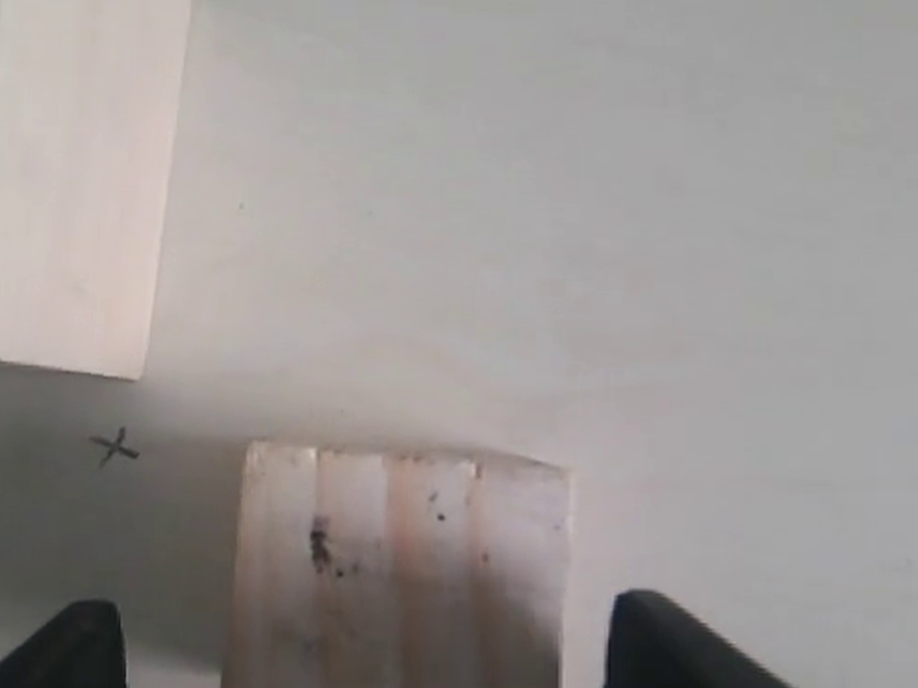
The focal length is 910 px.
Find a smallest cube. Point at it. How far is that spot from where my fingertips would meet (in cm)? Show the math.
Where the fingertips would meet: pixel (366, 665), depth ≈ 12.0 cm
Smallest cube: pixel (392, 672), depth ≈ 13.3 cm
Ahead = object depth − fingertip depth = 13.3 − 12.0 = 1.3 cm
Right of the fingertips ≈ 0.4 cm
Down from the fingertips ≈ 0.5 cm
Total distance = √(ahead² + right² + down²) = √(1.3² + 0.4² + 0.5²) = 1.4 cm
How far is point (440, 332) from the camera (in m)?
0.18
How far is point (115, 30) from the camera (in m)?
0.15
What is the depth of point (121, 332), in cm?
17.2
